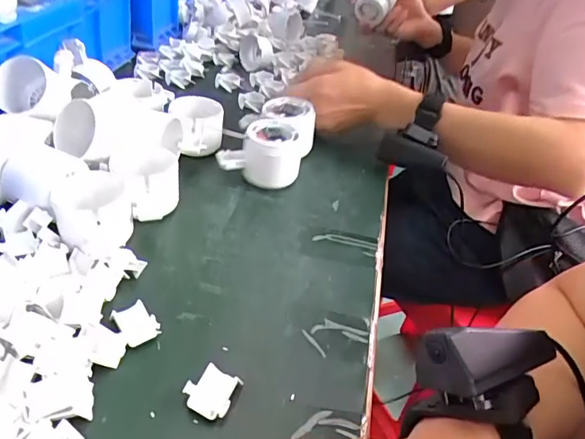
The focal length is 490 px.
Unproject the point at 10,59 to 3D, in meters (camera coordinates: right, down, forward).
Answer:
(-0.268, -0.152, 0.455)

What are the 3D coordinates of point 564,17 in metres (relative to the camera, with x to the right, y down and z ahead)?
(0.307, -0.229, 0.576)

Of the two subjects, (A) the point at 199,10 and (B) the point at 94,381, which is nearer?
(B) the point at 94,381

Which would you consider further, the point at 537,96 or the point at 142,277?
the point at 537,96

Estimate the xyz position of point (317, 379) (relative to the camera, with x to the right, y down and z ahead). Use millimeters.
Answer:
(16, 106, 329)

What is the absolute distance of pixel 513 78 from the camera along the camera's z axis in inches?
25.53

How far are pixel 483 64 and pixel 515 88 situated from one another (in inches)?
3.76

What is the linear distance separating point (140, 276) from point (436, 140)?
33.9 centimetres

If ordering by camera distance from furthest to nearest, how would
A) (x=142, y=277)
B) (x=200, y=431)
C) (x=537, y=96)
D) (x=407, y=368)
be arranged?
(x=407, y=368) > (x=537, y=96) > (x=142, y=277) > (x=200, y=431)

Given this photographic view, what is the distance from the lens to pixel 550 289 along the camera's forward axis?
0.365 meters

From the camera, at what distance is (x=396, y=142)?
541 millimetres

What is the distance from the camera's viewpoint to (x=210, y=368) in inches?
12.17

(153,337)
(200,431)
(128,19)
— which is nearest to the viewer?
(200,431)

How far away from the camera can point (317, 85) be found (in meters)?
0.548

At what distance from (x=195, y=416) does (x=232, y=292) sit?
10.7cm

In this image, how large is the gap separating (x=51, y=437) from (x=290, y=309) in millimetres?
176

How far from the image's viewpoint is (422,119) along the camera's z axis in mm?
536

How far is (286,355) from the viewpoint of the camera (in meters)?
0.339

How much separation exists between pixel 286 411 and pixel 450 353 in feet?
0.409

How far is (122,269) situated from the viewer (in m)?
0.364

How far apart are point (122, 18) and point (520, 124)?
52.0 centimetres

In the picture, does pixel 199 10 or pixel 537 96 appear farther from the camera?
pixel 199 10

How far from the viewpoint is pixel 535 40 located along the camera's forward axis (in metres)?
0.607
